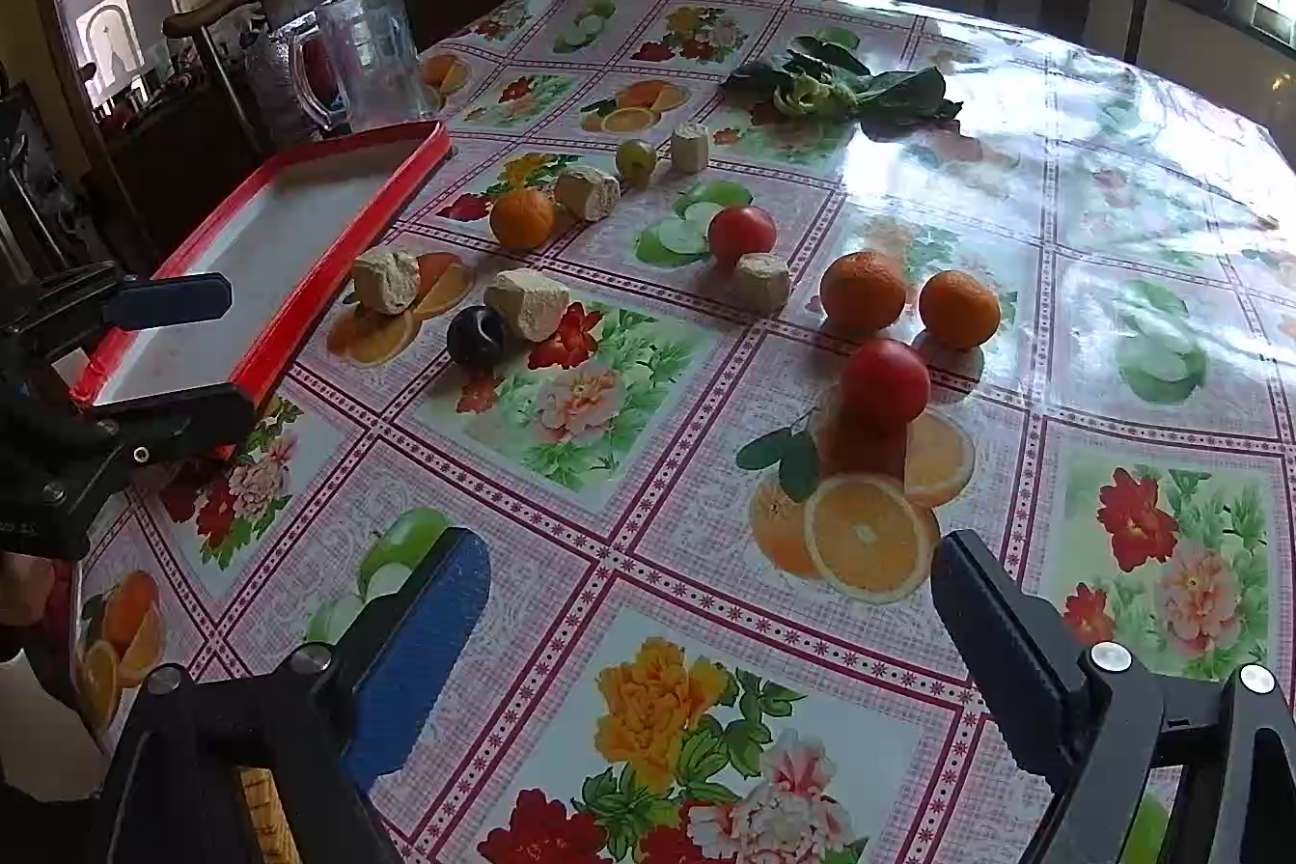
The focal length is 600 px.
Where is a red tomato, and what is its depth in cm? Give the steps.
Position in the image: (744, 229)
Edge pixels: (709, 245), (772, 218)
Apparent size = √((772 - 709)² + (245 - 218)²) = 69 px
Physical size ≈ 3.2 cm
Depth = focal length × physical size / apparent size = 600 × 3.2 / 69 = 27.8 cm
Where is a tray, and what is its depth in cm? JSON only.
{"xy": [289, 234], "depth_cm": 35.7}
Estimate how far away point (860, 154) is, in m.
0.351
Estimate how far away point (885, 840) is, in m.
0.118
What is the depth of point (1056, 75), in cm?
39.0
